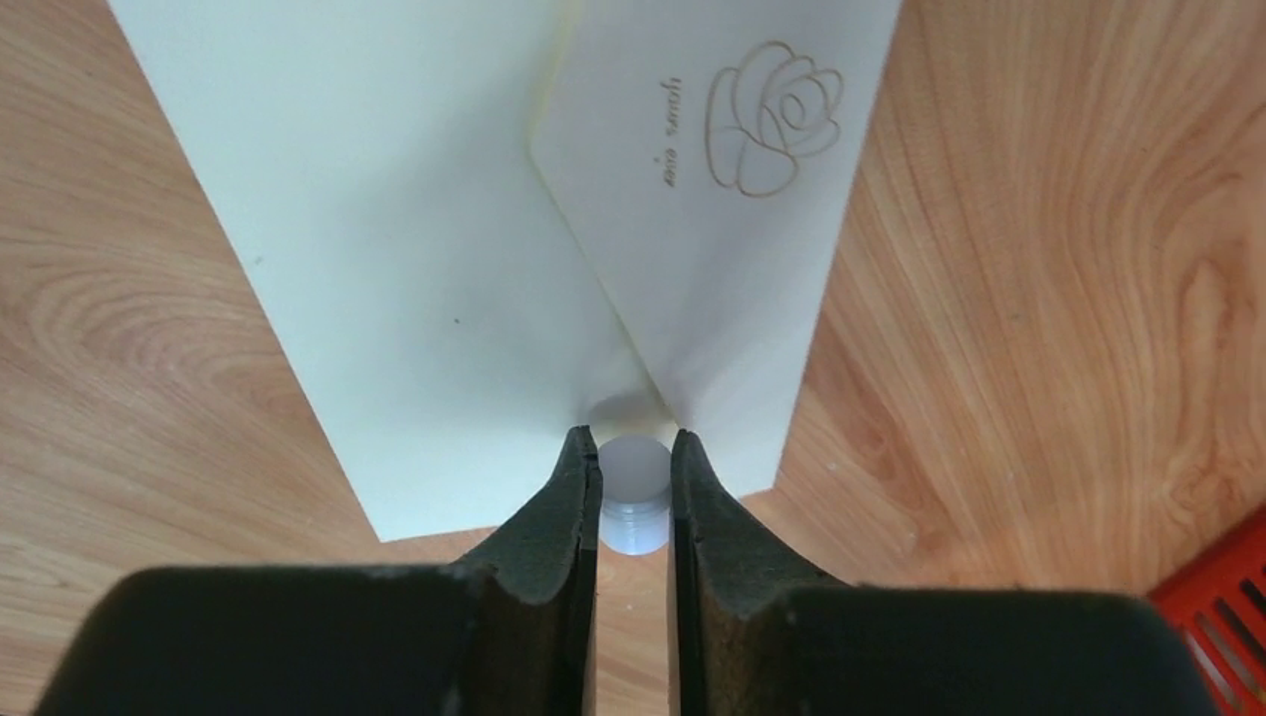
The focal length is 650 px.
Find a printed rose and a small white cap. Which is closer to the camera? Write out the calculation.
Printed rose: at (771, 96), depth ≈ 10.8 cm
Small white cap: at (635, 458), depth ≈ 14.0 cm
Comparison: 10.8 < 14.0
Answer: printed rose
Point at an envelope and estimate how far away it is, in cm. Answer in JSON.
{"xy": [515, 291], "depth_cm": 12.5}
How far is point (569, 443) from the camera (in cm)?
13.2
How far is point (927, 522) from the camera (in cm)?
23.2
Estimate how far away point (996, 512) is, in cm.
23.8
